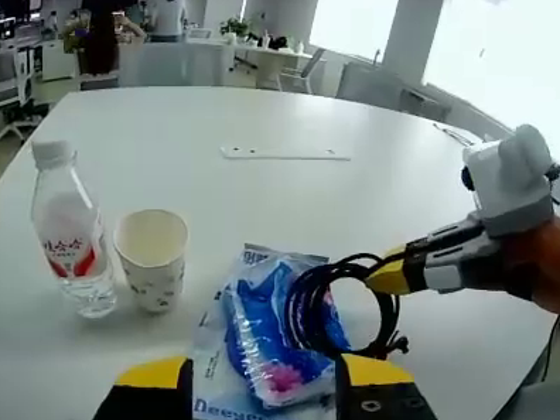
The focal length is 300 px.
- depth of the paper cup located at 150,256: 9.6 in
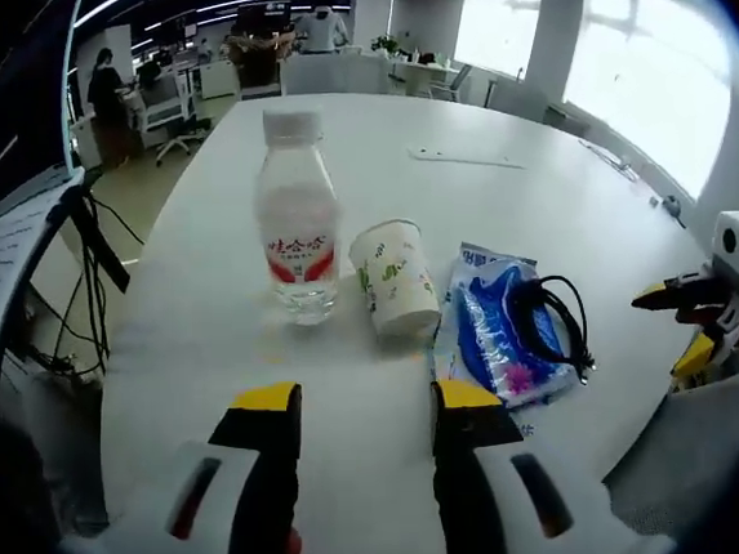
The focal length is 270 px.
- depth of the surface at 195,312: 8.9 in
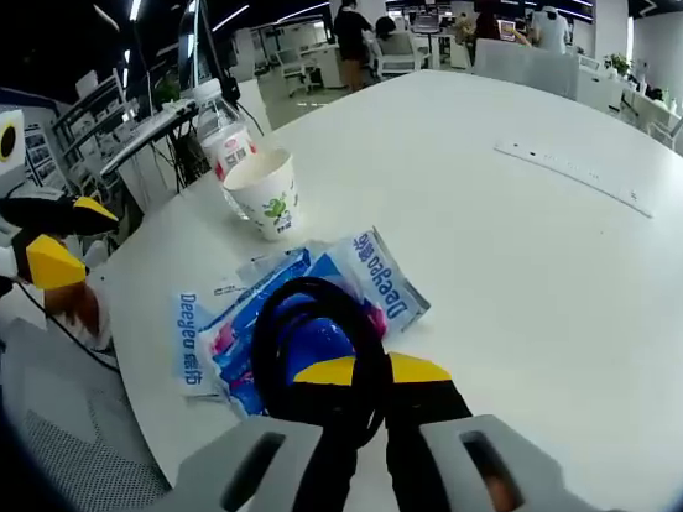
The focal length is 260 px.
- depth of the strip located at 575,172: 10.1 in
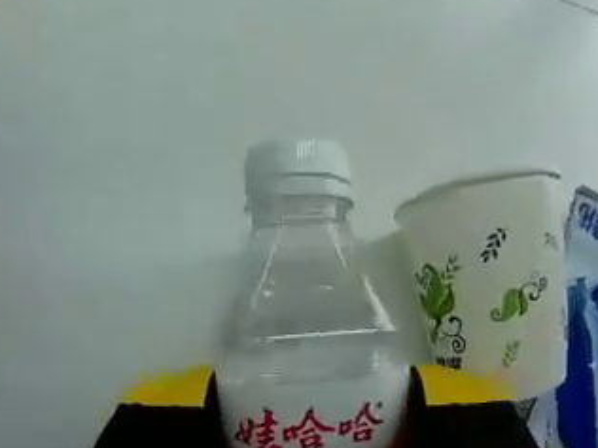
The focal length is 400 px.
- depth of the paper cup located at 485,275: 4.8 in
